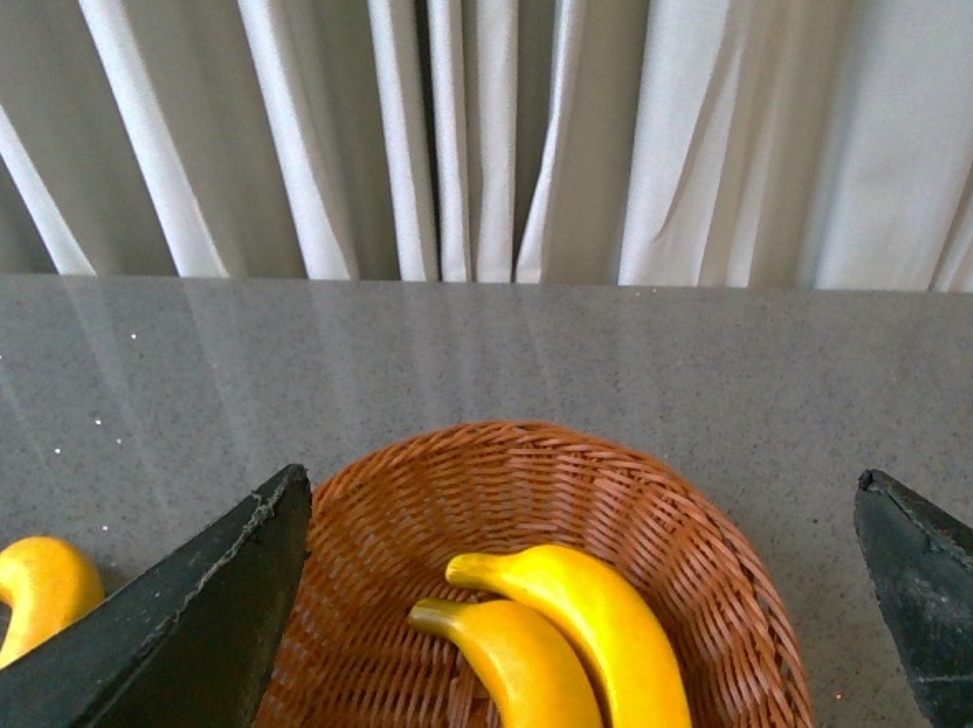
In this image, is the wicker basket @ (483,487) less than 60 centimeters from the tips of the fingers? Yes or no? Yes
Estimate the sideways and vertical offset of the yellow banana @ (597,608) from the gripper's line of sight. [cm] right 2.1, down 17.1
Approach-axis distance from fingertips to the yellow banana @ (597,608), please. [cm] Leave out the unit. 11.0
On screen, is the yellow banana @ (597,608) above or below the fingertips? Below
